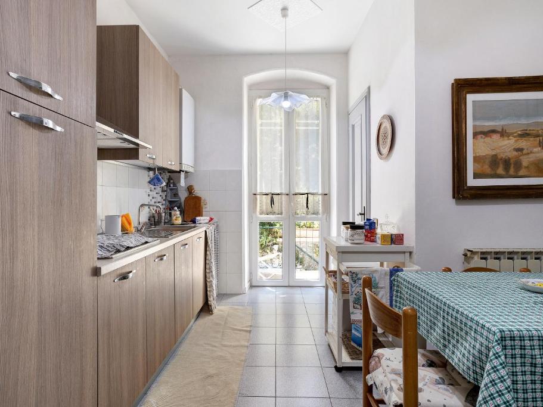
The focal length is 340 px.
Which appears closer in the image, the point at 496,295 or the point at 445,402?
the point at 445,402

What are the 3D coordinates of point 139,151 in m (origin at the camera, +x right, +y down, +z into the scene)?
(-0.91, -0.36, 2.31)

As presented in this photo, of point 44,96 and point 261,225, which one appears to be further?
point 261,225

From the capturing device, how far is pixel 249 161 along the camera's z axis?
4.52m

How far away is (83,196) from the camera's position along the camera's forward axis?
126 cm

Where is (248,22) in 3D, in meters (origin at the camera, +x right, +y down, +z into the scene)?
(-0.23, -1.83, 3.40)

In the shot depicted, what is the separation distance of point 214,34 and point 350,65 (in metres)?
1.63

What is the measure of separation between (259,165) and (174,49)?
1.74 metres

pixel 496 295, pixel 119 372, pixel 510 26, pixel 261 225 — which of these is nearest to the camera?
pixel 496 295

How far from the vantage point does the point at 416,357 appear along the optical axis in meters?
1.01

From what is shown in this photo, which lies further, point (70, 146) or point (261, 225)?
point (261, 225)

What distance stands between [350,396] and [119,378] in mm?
1309

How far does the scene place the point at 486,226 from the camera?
2258 mm

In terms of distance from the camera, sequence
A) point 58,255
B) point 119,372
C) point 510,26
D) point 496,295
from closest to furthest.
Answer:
point 58,255 → point 496,295 → point 119,372 → point 510,26

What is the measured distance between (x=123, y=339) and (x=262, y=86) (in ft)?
12.3

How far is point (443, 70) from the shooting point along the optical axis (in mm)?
2236

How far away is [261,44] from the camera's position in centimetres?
390

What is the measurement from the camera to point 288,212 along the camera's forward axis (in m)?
4.54

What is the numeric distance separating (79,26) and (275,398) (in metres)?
2.11

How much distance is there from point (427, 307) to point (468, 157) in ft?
4.31

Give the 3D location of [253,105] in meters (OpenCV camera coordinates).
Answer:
(-0.24, -1.33, 4.52)

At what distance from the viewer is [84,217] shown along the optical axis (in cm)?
127

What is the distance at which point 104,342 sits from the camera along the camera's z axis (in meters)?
1.42
